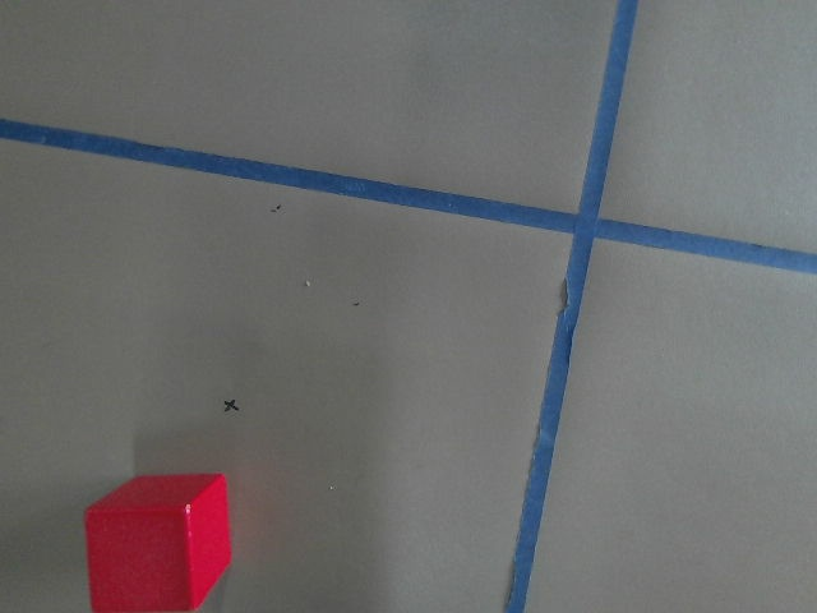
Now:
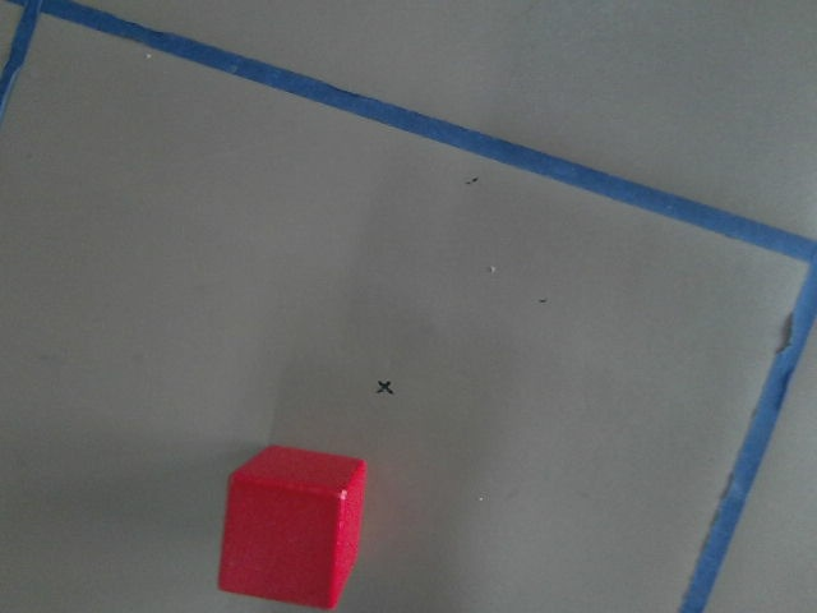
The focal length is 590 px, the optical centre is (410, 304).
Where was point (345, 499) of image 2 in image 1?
[190, 512]
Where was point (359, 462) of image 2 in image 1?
[215, 477]
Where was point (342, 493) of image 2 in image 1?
[187, 507]
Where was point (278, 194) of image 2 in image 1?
[103, 247]
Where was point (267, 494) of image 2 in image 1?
[119, 521]
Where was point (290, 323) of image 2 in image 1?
[134, 362]
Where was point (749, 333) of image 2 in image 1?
[533, 303]
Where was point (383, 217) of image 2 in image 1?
[202, 253]
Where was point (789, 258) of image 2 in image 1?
[555, 233]
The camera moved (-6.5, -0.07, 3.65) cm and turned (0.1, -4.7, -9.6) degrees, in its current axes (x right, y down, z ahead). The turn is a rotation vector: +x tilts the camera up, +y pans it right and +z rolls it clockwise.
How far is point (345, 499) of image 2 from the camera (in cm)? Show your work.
Same point in image 1: (190, 512)
Lens distortion: small
With the camera's turn undone = (190, 512) rotated by (-0.1, 4.7, 9.6) degrees = (213, 473)
Parallax in x = 213 − 345 = -132 px
Pixels from centre = 213 − 410 = -197 px
Depth = (focal length × move right − pixels from centre × move ahead) / parallax = (590 × (-6.5) − (-197) × 3.65) / (-132) = (-3835 − (-719.05)) / (-132) = -3115.95 / (-132) = 23.6 cm
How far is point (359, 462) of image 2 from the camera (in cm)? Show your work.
Same point in image 1: (215, 477)
Lens distortion: small
With the camera's turn undone = (215, 477) rotated by (-0.1, 4.7, 9.6) degrees = (242, 444)
Parallax in x = 242 − 359 = -117 px
Pixels from centre = 242 − 410 = -168 px
Depth = (focal length × move right − pixels from centre × move ahead) / parallax = (590 × (-6.5) − (-168) × 3.65) / (-117) = (-3835 − (-613.2)) / (-117) = -3221.8 / (-117) = 27.5 cm
